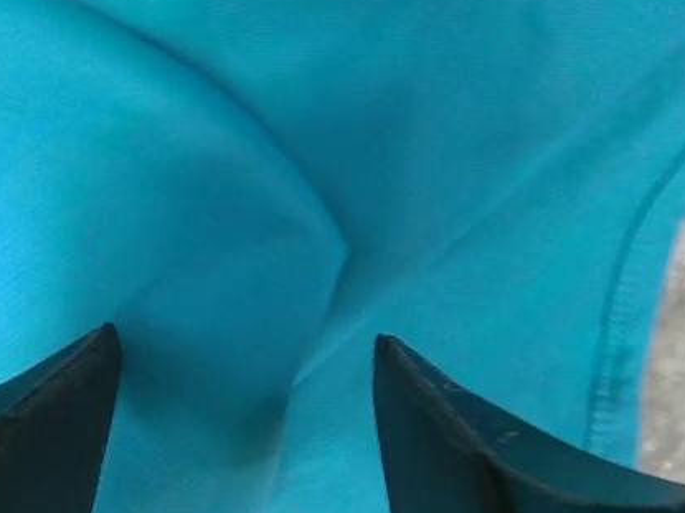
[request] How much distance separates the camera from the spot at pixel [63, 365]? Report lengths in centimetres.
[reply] 11.2 cm
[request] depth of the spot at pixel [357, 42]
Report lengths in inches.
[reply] 6.2 in
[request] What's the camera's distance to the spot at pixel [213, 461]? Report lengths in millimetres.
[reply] 158 mm
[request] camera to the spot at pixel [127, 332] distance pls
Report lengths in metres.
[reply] 0.144 m
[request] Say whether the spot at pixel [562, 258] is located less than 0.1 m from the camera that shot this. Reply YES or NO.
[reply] NO
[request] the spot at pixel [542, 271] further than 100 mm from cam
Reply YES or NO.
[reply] YES
